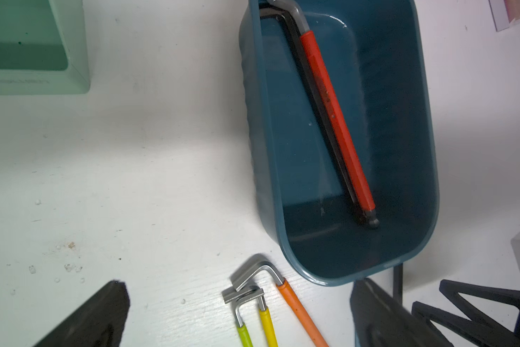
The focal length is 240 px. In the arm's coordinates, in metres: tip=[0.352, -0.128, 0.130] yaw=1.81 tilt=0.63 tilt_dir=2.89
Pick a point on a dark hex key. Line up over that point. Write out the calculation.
Dark hex key: pixel (314, 94)
Going straight down, the gripper lands at: (195, 226)
Error right in the image: about 0.118 m
Error up in the image: about 0.120 m
Image right, in the arm's axes = (cos(yaw), sin(yaw)) = (cos(1.81), sin(1.81)) = (-0.237, 0.972)
Image up, in the arm's axes = (-sin(yaw), cos(yaw)) = (-0.972, -0.237)
Move = error right * image right + error up * image up = 0.118 * (-0.237, 0.972) + 0.120 * (-0.972, -0.237) = (-0.145, 0.086) m
Target = tip + move = (0.352, -0.128) + (-0.145, 0.086) = (0.207, -0.042) m
Distance to move = sqrt((-0.145)^2 + 0.086^2) = 0.169 m
Lined up to begin with (within 0.02 m)? 0.169 >= 0.02, so no
